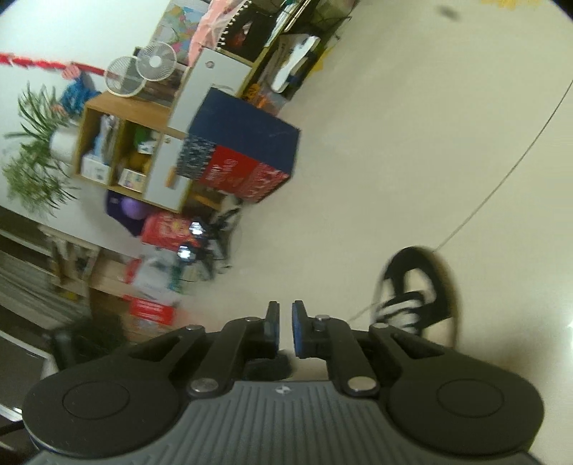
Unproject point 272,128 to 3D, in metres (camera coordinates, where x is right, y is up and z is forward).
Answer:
(-0.033, 0.321, 0.699)

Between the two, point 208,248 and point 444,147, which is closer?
point 444,147

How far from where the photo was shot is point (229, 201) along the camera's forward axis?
120.5 centimetres

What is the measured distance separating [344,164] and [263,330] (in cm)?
46.9

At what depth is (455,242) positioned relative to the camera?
0.847 feet

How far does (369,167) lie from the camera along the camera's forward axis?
436mm

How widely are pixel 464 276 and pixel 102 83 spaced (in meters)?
1.495

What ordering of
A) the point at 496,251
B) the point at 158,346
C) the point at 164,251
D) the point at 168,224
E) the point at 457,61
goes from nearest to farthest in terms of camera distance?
1. the point at 158,346
2. the point at 496,251
3. the point at 457,61
4. the point at 168,224
5. the point at 164,251

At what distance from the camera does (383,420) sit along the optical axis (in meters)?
0.044

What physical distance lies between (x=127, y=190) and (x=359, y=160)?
43.41 inches

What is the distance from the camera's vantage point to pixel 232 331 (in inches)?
3.39

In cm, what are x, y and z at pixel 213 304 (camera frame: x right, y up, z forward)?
(-27.0, -23.2, 97.6)

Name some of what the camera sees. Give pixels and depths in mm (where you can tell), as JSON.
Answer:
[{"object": "potted plant", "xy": [36, 154]}, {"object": "floor", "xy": [394, 143], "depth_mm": 392}, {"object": "shoe", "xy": [417, 299], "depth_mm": 230}]

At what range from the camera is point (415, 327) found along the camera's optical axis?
21.3 cm

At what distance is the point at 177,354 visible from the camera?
0.069m

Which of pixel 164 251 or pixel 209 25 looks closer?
pixel 209 25

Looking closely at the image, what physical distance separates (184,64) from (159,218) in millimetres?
793

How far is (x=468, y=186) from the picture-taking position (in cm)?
25.7
